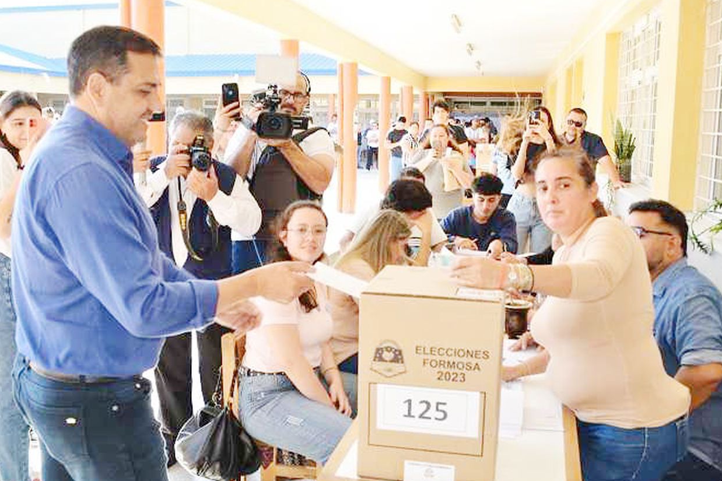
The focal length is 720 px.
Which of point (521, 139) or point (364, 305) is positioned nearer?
point (364, 305)

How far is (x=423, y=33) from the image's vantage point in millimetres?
9858

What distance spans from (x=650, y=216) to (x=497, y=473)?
138 cm

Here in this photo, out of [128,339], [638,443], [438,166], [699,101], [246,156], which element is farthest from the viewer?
[438,166]

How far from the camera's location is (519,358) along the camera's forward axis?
2.27m

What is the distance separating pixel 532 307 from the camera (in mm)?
2819

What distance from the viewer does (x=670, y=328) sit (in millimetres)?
2217

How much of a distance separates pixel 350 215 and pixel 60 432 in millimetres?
9236

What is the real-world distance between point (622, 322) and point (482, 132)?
11166 millimetres

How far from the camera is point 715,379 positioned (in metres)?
2.01

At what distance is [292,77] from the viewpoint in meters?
3.01

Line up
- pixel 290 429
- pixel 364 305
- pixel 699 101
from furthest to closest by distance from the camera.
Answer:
pixel 699 101 > pixel 290 429 > pixel 364 305

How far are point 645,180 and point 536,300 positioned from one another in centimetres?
342

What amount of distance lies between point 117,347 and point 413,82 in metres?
15.8

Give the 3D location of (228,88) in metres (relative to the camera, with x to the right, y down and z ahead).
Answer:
(-0.57, -0.65, 3.04)

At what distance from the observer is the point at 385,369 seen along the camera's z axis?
1.21 meters

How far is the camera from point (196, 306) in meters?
1.34

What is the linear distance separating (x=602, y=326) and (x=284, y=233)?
1.22 m

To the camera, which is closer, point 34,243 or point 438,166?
point 34,243

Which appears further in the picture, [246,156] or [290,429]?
[246,156]

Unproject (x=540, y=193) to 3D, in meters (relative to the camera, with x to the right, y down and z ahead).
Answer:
(0.46, -0.12, 1.86)

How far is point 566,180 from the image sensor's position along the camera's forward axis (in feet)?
5.93

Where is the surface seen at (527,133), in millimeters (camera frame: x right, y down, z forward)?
(1167, -747, 5037)
